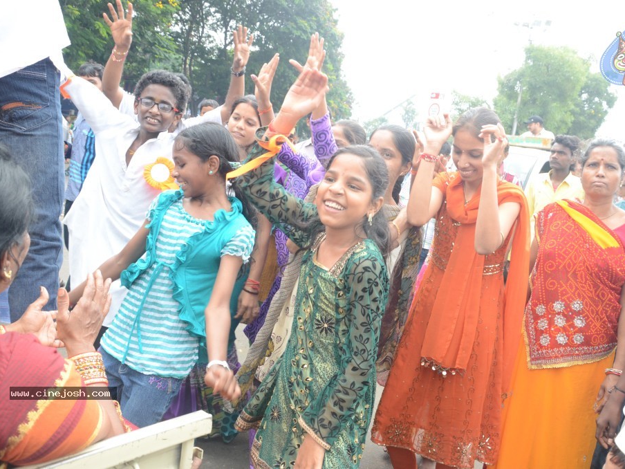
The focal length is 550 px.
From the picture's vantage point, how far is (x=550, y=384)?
9.31ft

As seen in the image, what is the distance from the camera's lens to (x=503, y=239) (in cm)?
258

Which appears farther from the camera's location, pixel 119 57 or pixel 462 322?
pixel 119 57

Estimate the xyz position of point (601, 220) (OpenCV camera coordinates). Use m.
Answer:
(1.52, -0.07, 2.86)

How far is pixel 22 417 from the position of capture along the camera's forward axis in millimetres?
1148

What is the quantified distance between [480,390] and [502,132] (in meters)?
1.22

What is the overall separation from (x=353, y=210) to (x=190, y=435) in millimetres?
1058

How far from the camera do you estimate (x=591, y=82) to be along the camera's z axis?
40.8 meters

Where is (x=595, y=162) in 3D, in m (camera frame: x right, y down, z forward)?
(1.52, -0.39, 2.92)

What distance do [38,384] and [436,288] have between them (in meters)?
2.01

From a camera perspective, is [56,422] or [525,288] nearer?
[56,422]

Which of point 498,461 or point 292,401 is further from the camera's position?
point 498,461

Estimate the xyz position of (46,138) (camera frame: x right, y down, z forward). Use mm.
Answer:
(-1047, -380, 2206)

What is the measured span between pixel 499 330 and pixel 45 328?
6.57ft

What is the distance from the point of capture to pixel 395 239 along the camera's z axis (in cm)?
256

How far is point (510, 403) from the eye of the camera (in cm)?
290

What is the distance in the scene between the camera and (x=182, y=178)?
2.47 meters

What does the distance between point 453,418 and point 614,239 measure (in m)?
1.22

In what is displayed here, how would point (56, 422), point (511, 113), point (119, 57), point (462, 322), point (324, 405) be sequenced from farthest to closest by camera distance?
1. point (511, 113)
2. point (119, 57)
3. point (462, 322)
4. point (324, 405)
5. point (56, 422)

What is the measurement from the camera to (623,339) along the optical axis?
2695 mm

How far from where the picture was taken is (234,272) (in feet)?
7.65

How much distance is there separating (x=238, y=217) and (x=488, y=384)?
4.81 feet

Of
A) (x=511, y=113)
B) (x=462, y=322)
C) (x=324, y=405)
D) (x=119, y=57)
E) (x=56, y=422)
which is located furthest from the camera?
(x=511, y=113)
